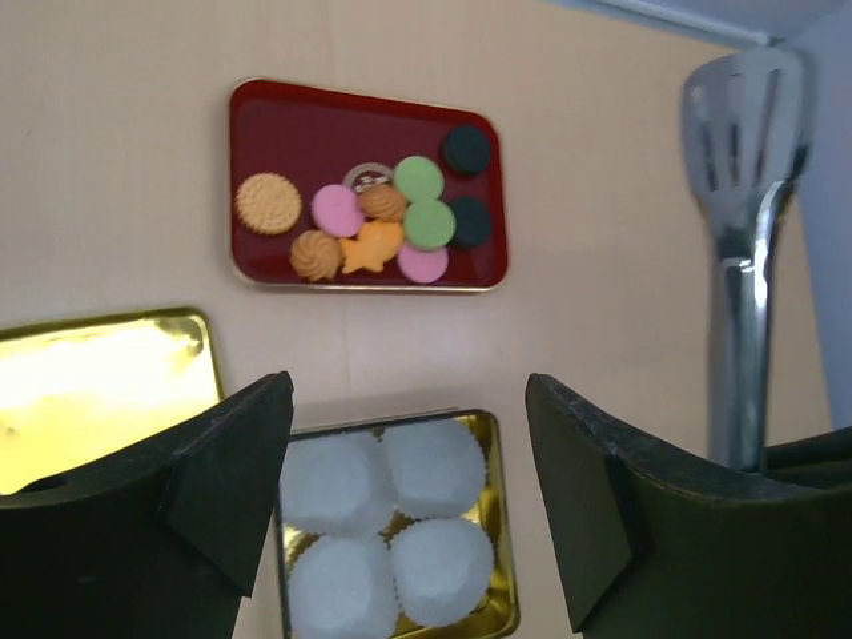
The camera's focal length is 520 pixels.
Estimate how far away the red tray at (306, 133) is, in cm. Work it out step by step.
Actual size ≈ 23.3 cm
Edge pixels: (231, 184), (501, 187)
Apparent size = √((501 - 231)² + (187 - 184)²) = 270 px
Depth = focal length · actual size / apparent size = 520 · 23.3 / 270 = 44.9 cm
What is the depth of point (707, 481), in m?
0.072
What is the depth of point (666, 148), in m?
0.585
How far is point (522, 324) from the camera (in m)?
0.485
